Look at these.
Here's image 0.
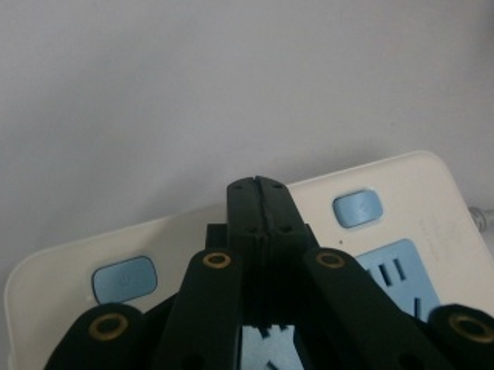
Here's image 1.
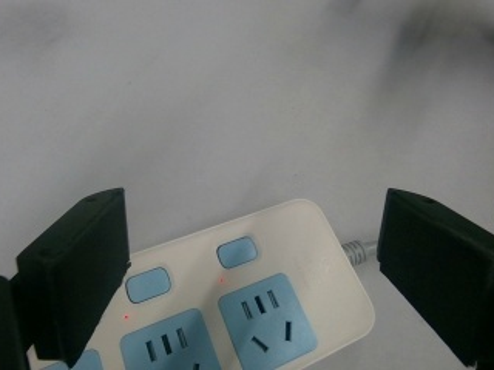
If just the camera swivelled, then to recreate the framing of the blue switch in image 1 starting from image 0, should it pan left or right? right
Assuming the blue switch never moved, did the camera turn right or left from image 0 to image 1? right
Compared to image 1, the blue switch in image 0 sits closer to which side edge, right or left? right
